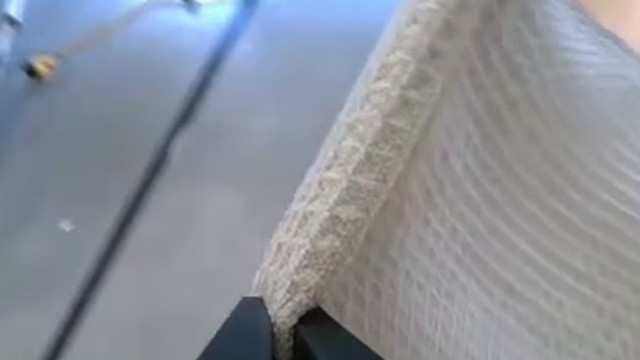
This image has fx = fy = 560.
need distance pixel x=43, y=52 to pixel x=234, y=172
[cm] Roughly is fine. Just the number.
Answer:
150
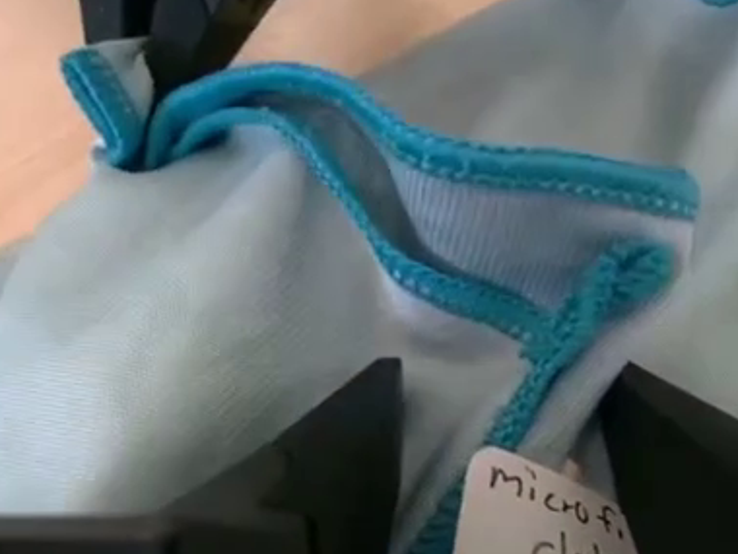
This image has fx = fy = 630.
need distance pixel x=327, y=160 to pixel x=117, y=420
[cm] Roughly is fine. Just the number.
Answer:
6
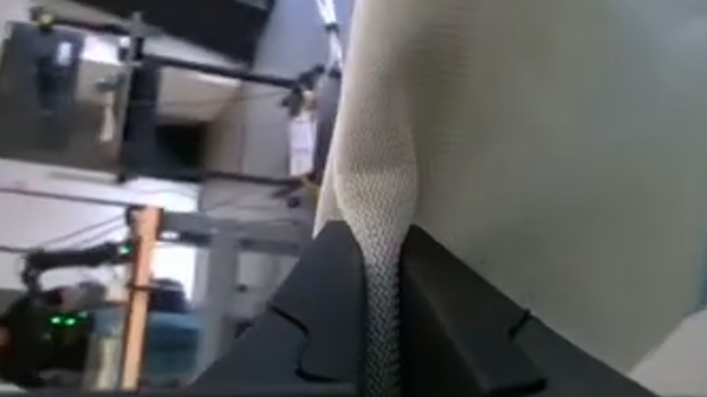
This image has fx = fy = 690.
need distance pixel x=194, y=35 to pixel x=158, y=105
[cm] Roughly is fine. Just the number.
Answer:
138
